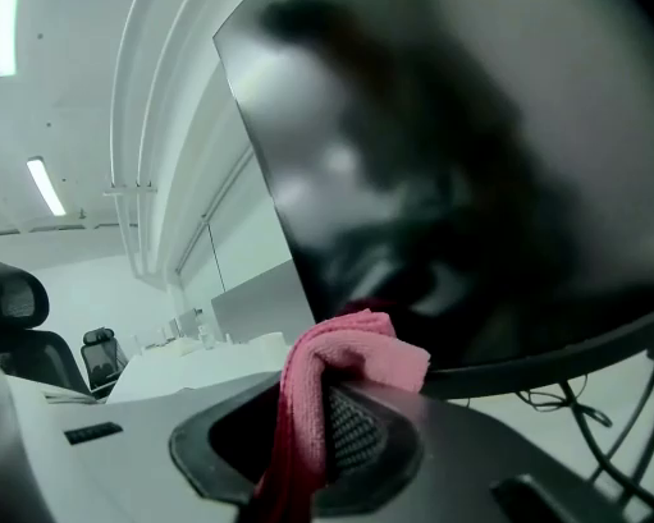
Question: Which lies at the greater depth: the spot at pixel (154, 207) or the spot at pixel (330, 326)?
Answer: spot at pixel (154, 207)

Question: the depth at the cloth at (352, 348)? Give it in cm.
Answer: 9.1

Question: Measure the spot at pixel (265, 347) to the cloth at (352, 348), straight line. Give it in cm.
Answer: 30.0

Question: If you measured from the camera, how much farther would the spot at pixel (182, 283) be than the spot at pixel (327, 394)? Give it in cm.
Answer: 222.2

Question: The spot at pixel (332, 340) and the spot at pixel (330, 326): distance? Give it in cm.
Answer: 0.8

